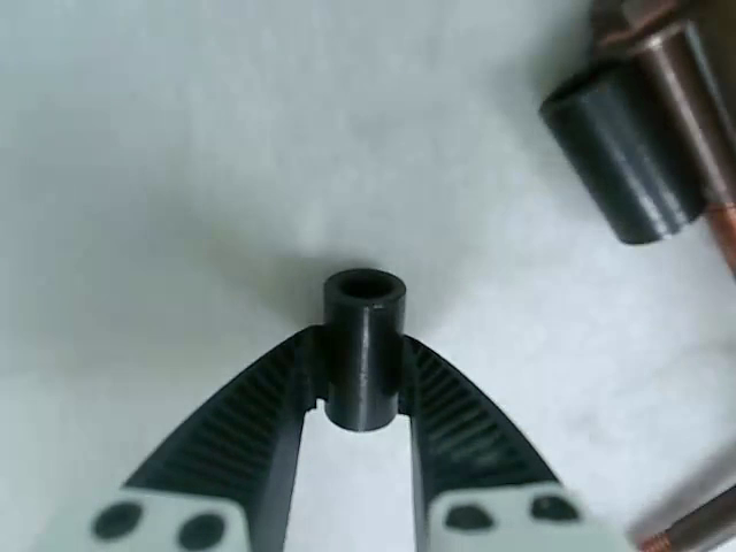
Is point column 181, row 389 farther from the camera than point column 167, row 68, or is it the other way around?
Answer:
Point column 181, row 389
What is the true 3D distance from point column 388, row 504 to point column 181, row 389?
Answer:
Around 7.4 centimetres
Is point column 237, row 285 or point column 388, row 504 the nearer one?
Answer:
Point column 237, row 285
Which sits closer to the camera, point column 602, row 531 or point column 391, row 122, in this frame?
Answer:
Point column 602, row 531
